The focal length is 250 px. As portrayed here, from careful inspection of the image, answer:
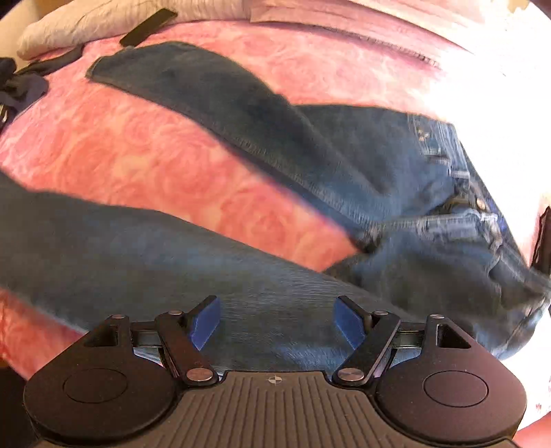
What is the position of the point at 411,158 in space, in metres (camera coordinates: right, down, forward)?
(0.198, -0.113, 0.315)

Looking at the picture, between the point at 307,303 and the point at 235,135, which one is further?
the point at 235,135

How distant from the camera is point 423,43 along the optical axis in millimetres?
409

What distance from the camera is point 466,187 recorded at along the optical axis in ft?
0.982

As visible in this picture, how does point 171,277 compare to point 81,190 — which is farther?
point 81,190

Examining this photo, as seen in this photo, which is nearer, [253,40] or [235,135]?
[235,135]

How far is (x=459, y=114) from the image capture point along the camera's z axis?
41.8 centimetres

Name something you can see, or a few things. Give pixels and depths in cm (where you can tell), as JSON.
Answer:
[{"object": "black strap", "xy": [148, 27]}, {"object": "pink floral bedspread", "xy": [137, 151], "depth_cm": 33.1}]

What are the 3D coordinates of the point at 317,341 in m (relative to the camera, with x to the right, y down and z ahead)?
(0.034, 0.074, 0.177)

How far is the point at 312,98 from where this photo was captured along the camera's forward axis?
0.388 meters

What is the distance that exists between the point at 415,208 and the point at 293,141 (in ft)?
0.567

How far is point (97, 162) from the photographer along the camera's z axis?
1.079ft

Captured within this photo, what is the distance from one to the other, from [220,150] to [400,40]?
546 millimetres

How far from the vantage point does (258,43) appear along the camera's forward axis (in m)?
0.447

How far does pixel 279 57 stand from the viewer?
1.412 ft

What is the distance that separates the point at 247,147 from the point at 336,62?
1.066 ft

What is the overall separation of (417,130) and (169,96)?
41.3 cm

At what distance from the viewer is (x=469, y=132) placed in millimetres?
401
